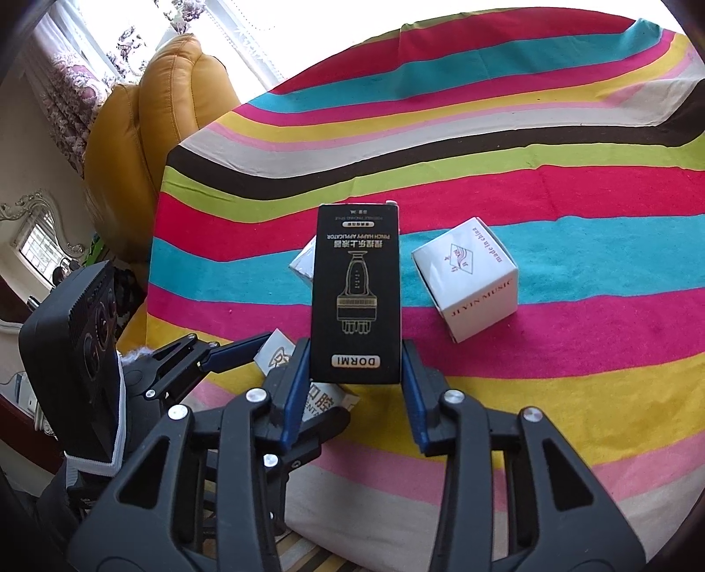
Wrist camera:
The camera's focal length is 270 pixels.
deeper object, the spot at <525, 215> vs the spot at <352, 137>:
The spot at <352, 137>.
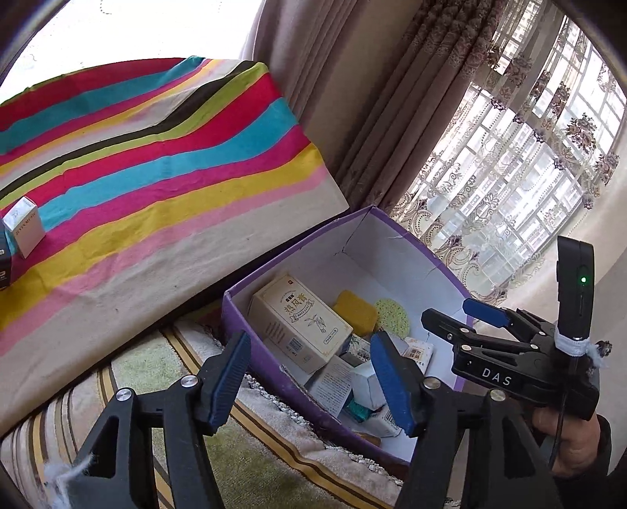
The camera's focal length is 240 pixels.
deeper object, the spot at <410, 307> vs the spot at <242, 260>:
The spot at <410, 307>.
